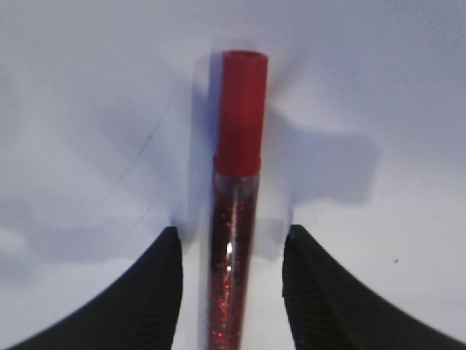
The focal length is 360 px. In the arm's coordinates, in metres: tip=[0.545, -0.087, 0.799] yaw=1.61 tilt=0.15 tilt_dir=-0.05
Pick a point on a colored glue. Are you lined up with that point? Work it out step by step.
Colored glue: at (237, 183)
Going straight down, the gripper lands at: (231, 236)
Offset right in the picture ≈ 0.002 m
Offset up in the picture ≈ 0.026 m
Picture right, in the arm's axes = (cos(yaw), sin(yaw)) = (cos(1.61), sin(1.61)) = (-0.039, 0.999)
Picture up, in the arm's axes = (-sin(yaw), cos(yaw)) = (-0.999, -0.039)
Move = offset right · picture right + offset up · picture up = 0.002 · (-0.039, 0.999) + 0.026 · (-0.999, -0.039) = (-0.026, 0.001) m
New position = tip + move = (0.545, -0.087) + (-0.026, 0.001) = (0.519, -0.086) m
Length of the move = √((-0.026)² + 0.001²) = 0.026 m
Lined up (within 0.02 m)? 0.026 ≥ 0.02, so no
